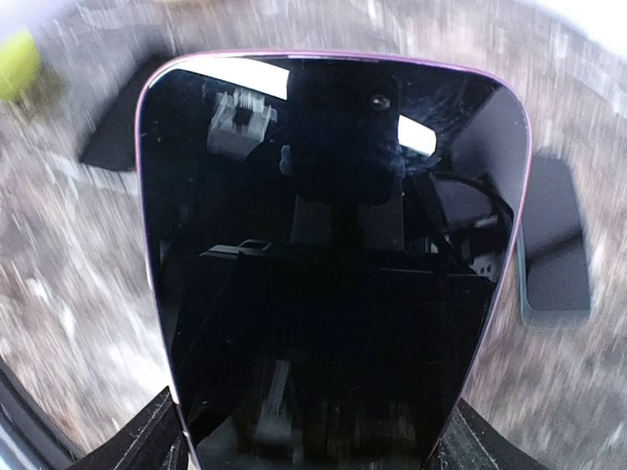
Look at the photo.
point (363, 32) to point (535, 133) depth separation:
48 mm
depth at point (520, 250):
211 mm
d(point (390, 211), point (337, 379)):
40 mm
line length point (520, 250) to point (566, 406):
128 mm
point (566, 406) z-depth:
174 mm
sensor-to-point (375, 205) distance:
60 mm
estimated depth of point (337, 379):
72 mm
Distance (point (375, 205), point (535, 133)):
290 mm
